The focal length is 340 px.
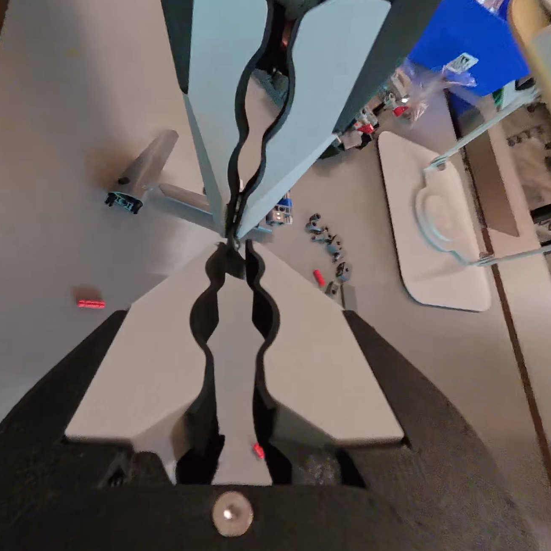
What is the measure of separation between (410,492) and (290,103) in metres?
0.120

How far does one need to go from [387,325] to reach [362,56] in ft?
0.914

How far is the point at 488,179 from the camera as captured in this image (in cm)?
59.3

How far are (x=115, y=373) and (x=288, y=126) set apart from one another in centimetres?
10.5

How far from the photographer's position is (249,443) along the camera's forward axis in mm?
236

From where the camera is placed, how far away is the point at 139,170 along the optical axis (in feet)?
0.779

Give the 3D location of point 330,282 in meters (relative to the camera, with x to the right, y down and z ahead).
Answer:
(0.048, 0.007, 0.323)

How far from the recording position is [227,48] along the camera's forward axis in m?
0.117

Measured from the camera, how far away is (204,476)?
0.213m

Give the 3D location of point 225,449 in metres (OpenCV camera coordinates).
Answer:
(-0.034, 0.117, 0.226)

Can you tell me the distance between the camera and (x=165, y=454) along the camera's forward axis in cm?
6.7

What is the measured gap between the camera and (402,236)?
0.409 meters

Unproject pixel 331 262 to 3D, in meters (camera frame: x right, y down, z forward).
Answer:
(0.052, -0.013, 0.336)

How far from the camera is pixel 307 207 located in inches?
13.36

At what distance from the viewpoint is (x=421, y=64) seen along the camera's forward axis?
0.580 m

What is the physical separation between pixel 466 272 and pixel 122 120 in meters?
0.427
